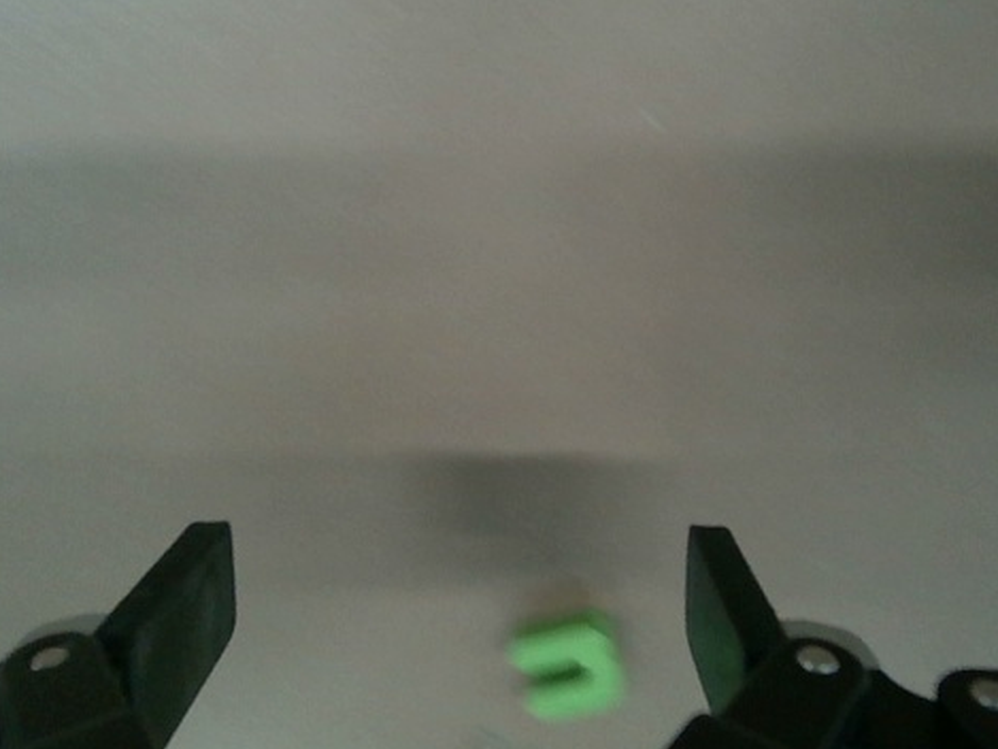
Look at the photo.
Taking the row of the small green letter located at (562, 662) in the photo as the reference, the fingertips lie above it.
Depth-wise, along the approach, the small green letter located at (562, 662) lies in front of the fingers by 4 cm.
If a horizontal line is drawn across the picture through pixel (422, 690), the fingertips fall above it.
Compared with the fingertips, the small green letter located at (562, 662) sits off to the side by 2 cm to the right.
